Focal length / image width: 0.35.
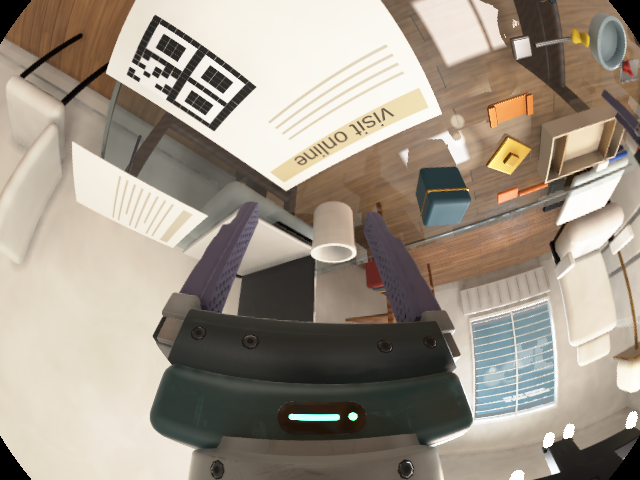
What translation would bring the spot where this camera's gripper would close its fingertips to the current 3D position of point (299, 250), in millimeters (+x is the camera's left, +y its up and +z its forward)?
(59, -51, 546)

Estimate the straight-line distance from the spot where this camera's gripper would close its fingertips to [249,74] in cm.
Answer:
24.0

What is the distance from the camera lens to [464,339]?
3.161 m

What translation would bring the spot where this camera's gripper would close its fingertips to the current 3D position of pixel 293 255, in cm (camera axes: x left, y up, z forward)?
(8.3, -6.9, 58.2)

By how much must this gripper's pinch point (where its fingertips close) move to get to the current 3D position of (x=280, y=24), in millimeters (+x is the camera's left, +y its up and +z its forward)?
(42, 240, 13)

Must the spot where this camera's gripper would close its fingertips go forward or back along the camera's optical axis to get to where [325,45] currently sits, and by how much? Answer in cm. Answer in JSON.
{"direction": "forward", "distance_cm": 4.1}

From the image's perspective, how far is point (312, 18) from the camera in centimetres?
17.5

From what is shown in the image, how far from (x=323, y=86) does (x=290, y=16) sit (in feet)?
0.368

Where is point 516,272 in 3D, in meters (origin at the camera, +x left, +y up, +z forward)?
(-3.509, -0.580, 2.936)

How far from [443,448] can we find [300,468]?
4928mm

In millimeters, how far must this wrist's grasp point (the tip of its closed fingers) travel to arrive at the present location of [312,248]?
315

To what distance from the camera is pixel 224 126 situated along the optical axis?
31.8 cm

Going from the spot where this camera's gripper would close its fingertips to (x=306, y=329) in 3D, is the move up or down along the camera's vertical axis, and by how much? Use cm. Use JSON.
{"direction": "down", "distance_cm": 4.3}

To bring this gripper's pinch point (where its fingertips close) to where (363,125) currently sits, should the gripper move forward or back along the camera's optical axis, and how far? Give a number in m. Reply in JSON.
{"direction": "forward", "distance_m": 0.154}

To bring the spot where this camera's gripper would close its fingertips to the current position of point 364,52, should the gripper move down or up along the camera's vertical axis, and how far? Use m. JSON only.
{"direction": "up", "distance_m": 0.221}

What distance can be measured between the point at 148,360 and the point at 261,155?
1067 millimetres

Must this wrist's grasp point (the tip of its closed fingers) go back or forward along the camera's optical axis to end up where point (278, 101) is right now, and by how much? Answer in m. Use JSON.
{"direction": "forward", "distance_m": 0.118}

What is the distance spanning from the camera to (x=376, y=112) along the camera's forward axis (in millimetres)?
298

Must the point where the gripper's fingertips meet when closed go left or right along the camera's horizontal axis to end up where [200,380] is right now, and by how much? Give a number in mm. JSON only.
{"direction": "left", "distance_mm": 22}

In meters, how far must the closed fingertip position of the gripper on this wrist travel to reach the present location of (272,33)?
0.242
